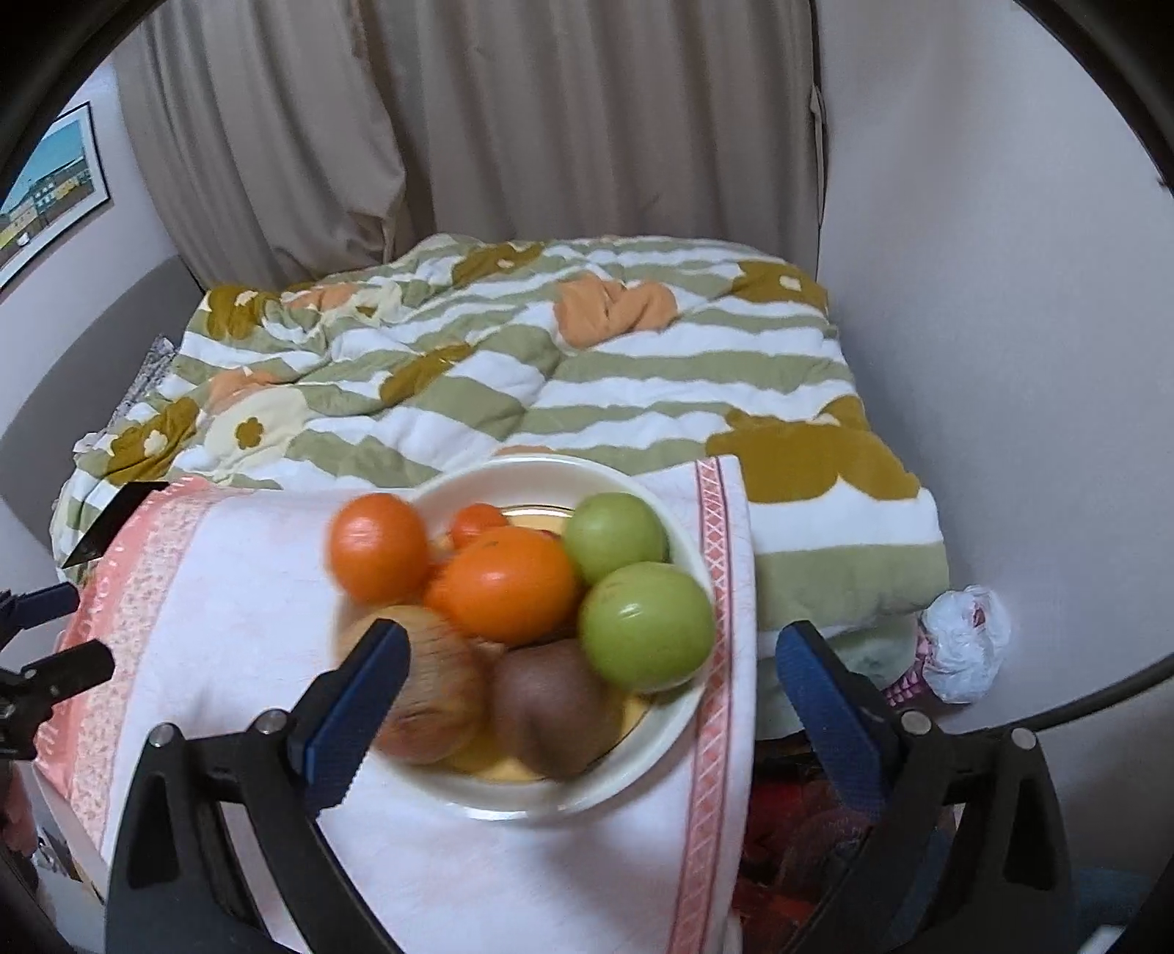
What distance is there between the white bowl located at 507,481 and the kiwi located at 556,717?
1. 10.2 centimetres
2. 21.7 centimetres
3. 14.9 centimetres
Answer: 3
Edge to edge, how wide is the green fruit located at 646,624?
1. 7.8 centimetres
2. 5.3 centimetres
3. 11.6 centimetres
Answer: 2
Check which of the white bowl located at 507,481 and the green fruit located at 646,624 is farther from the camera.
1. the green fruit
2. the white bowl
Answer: 2
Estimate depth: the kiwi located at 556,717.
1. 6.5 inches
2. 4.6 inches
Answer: 1
